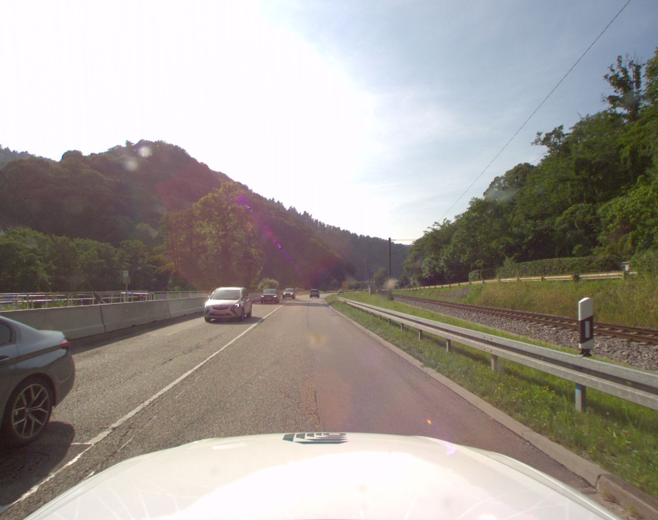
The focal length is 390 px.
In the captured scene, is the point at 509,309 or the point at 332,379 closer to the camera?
the point at 332,379

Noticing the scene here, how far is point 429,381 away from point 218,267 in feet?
208

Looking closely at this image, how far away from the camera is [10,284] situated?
68614 mm

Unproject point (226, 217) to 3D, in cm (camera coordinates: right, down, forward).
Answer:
(-1589, -636, 5878)

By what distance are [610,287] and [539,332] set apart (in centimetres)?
669

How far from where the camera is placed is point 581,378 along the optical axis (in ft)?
14.1

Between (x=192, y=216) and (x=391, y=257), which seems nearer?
(x=391, y=257)

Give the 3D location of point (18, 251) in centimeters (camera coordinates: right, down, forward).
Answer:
(-5943, -167, 7054)

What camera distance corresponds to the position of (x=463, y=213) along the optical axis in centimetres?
4992

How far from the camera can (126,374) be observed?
690 cm

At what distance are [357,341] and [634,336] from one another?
727 centimetres

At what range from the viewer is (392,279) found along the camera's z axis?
48454mm

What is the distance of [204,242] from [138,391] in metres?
60.1

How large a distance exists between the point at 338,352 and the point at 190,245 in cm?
5001

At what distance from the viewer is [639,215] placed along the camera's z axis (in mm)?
19985

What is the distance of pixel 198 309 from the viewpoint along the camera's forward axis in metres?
22.4

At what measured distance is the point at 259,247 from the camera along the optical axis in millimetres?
68761

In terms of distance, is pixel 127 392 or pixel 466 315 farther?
pixel 466 315

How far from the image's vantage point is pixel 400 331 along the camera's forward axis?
1199 centimetres

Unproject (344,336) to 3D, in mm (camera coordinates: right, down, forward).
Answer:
(459, 2441, 12322)

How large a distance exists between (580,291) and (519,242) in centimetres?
3300

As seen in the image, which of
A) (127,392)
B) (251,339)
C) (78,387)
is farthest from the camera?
(251,339)

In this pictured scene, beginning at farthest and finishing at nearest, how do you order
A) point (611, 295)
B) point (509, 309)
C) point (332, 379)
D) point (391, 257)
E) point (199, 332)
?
point (391, 257)
point (509, 309)
point (611, 295)
point (199, 332)
point (332, 379)
